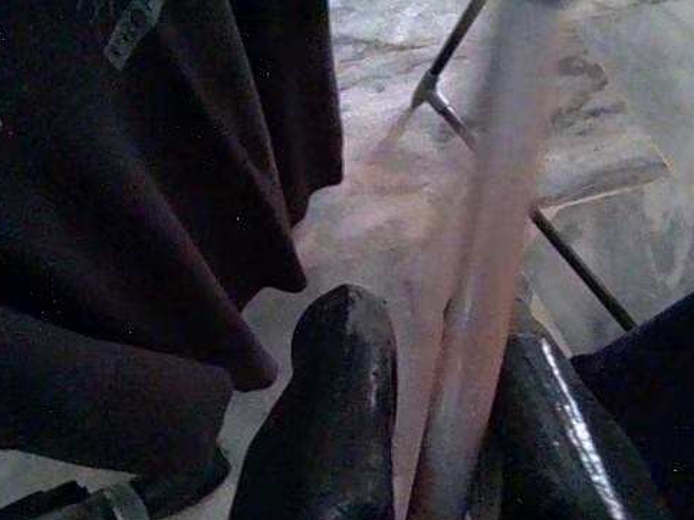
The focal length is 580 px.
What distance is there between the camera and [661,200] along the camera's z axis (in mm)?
785

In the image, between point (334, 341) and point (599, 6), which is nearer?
point (334, 341)

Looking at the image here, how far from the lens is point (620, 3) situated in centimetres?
86.3

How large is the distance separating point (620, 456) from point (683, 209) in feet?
2.796

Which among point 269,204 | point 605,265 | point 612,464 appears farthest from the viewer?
point 605,265

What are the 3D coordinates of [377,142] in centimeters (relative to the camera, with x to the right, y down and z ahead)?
(4.3, -16.2, 80.2)

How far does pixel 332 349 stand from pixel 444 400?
15 millimetres

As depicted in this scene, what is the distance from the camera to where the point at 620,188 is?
788mm

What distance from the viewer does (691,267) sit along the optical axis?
75.8 centimetres

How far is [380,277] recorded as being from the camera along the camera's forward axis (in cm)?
75.6

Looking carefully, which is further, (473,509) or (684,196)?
(684,196)

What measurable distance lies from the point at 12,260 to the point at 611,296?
0.708 m

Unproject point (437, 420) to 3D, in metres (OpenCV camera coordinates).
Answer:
(0.011, 0.020, 0.070)

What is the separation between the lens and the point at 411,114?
814 mm

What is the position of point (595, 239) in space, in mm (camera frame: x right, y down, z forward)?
(339, -28, 767)

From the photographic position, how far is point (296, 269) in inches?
24.11

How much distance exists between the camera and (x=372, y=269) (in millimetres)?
759

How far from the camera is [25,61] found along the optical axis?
197mm

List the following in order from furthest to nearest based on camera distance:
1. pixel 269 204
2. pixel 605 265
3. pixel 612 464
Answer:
1. pixel 605 265
2. pixel 269 204
3. pixel 612 464

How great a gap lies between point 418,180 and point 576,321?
0.282 metres

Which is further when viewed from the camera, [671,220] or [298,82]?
[671,220]

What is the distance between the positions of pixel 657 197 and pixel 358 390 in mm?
847

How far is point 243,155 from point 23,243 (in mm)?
186
